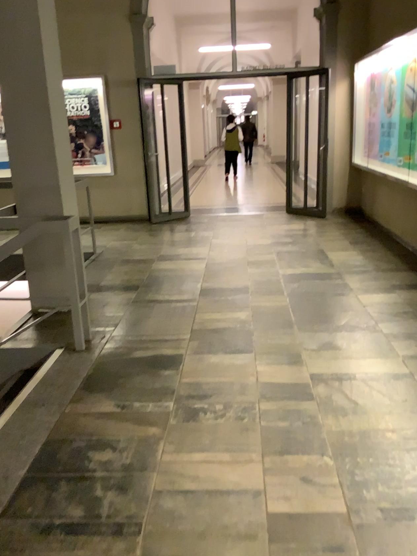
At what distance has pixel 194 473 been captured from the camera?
87.9 inches

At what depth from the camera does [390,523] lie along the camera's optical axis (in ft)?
6.24

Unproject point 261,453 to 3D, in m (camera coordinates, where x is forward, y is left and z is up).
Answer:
(2.34, -0.23, -0.78)

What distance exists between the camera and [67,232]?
11.5 feet

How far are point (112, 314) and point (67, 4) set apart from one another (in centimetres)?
259

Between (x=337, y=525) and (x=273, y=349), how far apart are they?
63.2 inches

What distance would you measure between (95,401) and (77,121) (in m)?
2.57

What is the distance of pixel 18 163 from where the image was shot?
3.99 m

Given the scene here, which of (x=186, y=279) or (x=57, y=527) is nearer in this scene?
(x=57, y=527)

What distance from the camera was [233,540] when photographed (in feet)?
6.10

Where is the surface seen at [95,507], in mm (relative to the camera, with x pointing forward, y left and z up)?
(2051, 443, -898)

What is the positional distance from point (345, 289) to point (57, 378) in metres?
2.55

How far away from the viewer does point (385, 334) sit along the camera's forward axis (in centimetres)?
360

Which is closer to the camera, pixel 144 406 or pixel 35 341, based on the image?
pixel 144 406

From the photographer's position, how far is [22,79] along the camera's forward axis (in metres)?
3.86

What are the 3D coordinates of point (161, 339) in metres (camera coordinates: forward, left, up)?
(3.68, 0.33, -0.43)

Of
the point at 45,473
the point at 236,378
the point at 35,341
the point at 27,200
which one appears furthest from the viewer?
the point at 27,200

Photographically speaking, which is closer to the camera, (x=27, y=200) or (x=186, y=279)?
(x=27, y=200)

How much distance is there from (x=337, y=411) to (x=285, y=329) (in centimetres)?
116

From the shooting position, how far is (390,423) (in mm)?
2527

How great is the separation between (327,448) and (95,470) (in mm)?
1035

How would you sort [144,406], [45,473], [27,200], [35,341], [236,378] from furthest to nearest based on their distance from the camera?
[27,200] > [35,341] > [236,378] > [144,406] > [45,473]

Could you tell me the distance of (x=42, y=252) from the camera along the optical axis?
383cm
